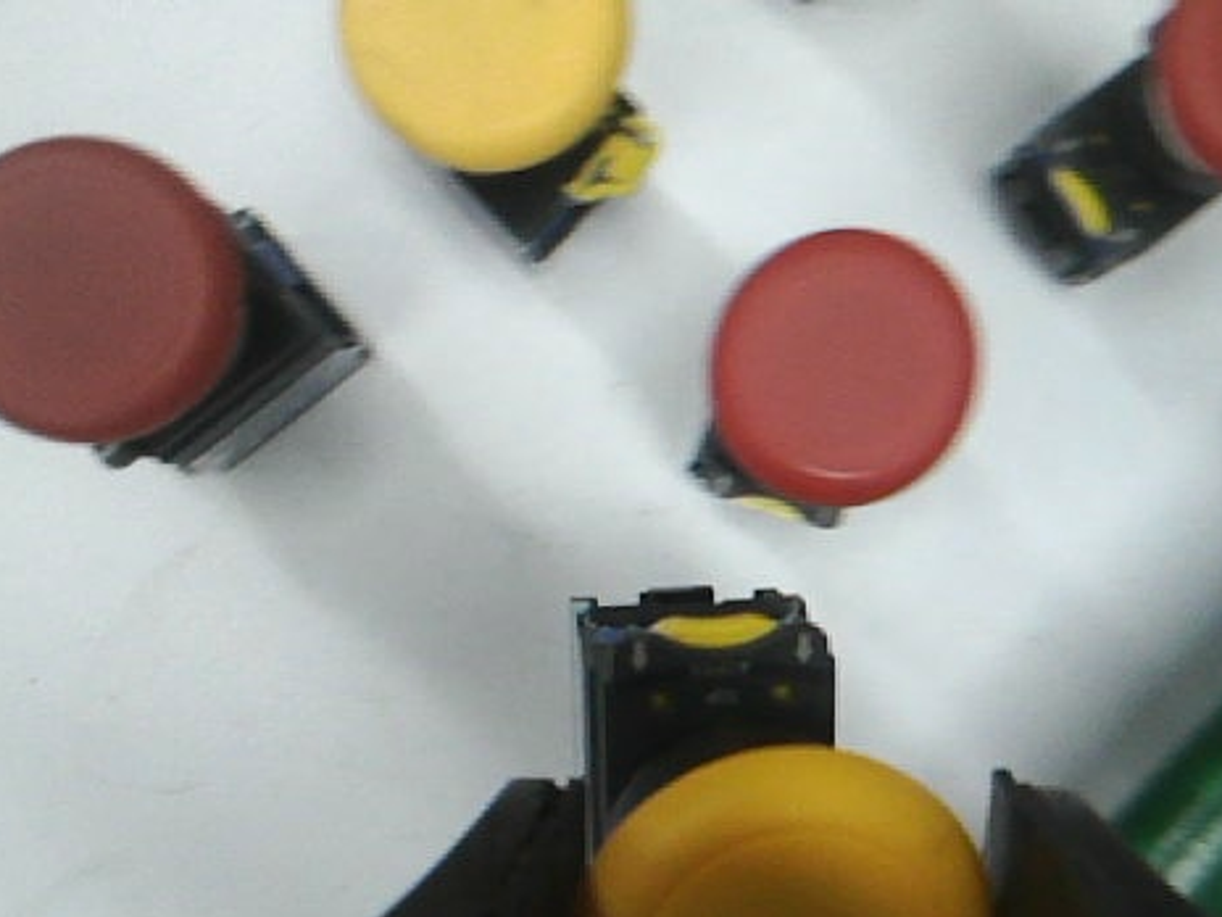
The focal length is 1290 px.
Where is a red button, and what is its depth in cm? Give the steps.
Location: (90, 270)
Edges: (93, 140), (93, 441)
Apparent size = 441 - 140 = 301 px
True size ≈ 3.8 cm
Distance from the camera = focal length · true size / apparent size = 1290 · 3.8 / 301 = 16.3 cm
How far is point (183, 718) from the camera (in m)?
0.241
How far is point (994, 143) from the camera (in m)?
0.254
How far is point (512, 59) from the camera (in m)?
0.172
